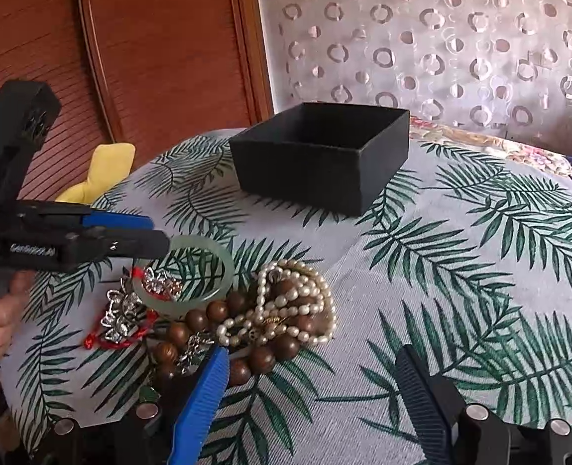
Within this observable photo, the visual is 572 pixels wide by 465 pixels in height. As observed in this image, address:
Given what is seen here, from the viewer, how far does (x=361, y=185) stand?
0.218 m

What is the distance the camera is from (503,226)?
200mm

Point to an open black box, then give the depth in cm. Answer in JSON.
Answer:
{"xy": [322, 151], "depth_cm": 21.7}

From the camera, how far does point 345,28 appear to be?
1.750 metres

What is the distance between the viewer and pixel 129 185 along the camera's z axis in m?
0.400

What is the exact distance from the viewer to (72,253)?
5.00 inches

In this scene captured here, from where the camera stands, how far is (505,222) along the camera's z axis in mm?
204

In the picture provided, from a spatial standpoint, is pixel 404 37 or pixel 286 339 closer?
pixel 286 339

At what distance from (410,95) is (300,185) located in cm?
198.6

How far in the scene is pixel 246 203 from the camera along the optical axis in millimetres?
284

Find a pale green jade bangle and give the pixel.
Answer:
(209, 281)

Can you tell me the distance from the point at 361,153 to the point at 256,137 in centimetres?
12.8

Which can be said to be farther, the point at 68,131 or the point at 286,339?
the point at 68,131

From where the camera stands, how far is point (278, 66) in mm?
2161

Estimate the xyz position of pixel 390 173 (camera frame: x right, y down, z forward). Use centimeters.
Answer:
(9.4, -5.5, 26.5)

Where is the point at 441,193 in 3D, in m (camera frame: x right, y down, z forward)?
(0.138, -0.039, 0.248)

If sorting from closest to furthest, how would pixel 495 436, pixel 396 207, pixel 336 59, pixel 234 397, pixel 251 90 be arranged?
1. pixel 495 436
2. pixel 234 397
3. pixel 396 207
4. pixel 251 90
5. pixel 336 59

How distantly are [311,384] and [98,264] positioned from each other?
0.757ft

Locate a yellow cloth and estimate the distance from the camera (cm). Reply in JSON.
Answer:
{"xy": [105, 166], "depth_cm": 60.3}

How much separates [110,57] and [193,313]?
97.3cm

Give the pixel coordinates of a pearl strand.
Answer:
(293, 296)

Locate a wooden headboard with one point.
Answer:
(138,36)
